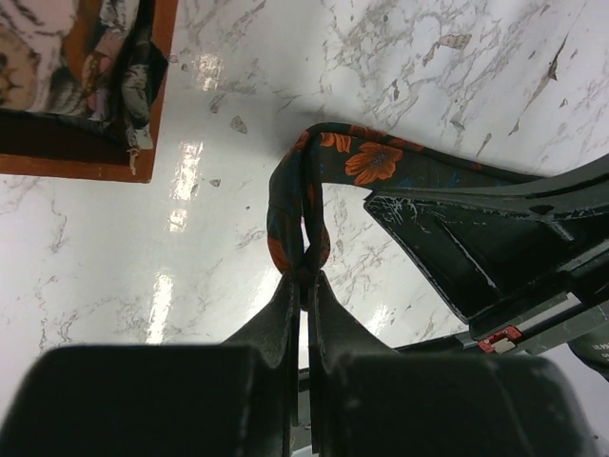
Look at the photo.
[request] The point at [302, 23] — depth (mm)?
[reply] 179
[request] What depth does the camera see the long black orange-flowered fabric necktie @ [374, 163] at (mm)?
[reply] 232
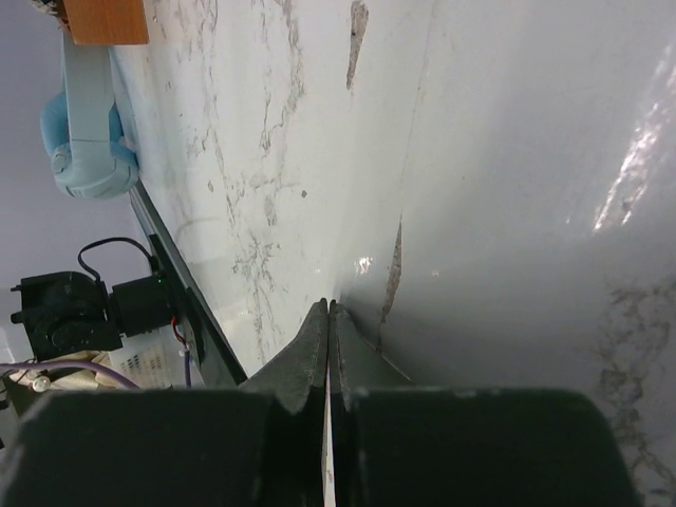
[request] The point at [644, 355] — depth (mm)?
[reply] 66
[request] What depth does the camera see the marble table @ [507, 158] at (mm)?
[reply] 78
